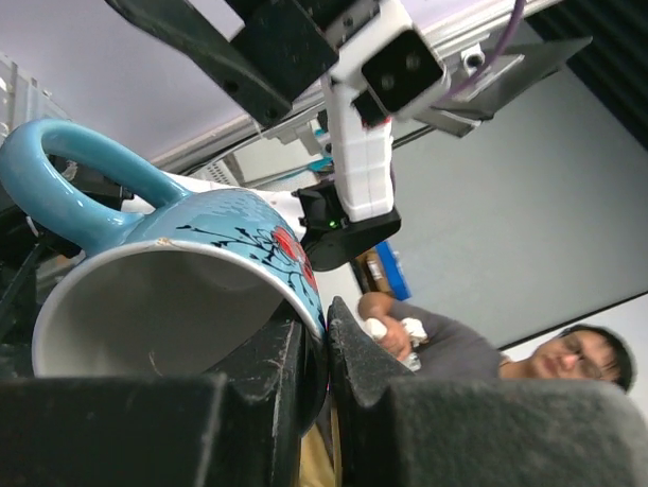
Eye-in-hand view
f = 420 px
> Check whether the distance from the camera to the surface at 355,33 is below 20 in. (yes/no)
yes
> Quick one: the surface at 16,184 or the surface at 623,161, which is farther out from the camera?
the surface at 623,161
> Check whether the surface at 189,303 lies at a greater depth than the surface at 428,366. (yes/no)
no
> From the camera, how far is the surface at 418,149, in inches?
95.4 in
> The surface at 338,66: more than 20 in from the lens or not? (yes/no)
no
